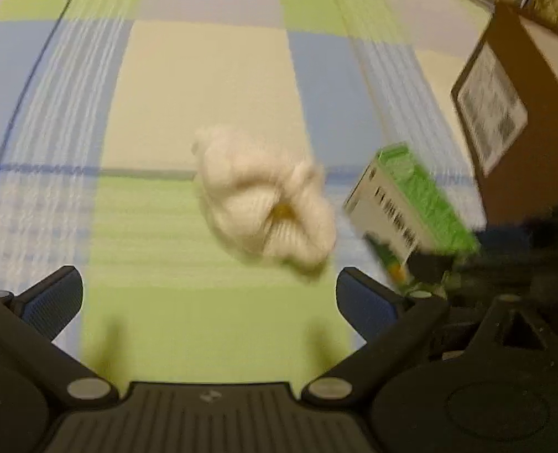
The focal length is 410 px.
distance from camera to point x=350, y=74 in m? 0.350 metres
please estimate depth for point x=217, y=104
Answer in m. 0.294 metres
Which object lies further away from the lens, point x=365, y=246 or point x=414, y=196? point x=365, y=246
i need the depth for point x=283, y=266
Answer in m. 0.244 metres
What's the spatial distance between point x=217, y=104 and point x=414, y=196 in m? 0.159 metres
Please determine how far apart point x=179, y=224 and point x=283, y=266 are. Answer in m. 0.066 metres
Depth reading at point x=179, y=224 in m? 0.239 metres
